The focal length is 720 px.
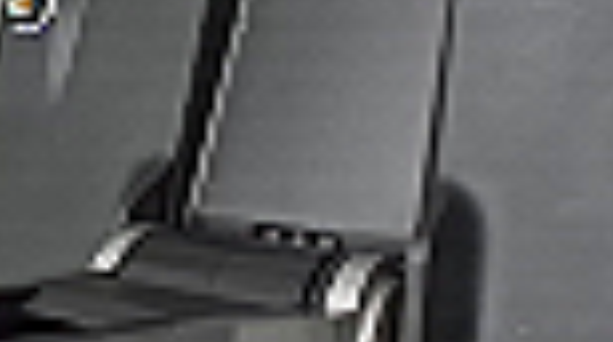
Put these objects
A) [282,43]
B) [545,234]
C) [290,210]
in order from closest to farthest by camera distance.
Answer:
1. [545,234]
2. [290,210]
3. [282,43]

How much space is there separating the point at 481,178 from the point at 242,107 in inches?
7.90

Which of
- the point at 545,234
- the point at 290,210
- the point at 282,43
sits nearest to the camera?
the point at 545,234

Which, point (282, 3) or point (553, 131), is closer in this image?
point (553, 131)

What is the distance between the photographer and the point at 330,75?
53.2 centimetres

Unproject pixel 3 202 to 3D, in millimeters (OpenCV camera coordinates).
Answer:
(-250, 26, 582)

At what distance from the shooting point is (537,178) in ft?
1.382

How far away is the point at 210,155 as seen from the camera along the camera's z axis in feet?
1.794

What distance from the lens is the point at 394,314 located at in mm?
384

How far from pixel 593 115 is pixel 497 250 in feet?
0.309

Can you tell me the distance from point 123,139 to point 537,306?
0.317m

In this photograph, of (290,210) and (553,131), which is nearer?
(553,131)

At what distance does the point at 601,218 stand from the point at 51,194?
39.6 centimetres

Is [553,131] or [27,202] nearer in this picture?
[553,131]

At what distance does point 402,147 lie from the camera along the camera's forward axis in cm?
48.8

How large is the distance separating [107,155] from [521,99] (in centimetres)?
30.6

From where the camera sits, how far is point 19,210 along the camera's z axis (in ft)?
1.882

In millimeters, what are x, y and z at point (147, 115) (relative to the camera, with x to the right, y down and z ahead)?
(-122, -43, 543)

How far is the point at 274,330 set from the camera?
1.032 ft

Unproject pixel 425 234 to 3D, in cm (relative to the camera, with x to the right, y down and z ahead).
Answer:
(6.7, 3.6, 41.1)

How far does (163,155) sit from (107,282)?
0.187 meters

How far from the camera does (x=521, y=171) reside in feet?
1.393

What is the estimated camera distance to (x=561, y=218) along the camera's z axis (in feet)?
1.354
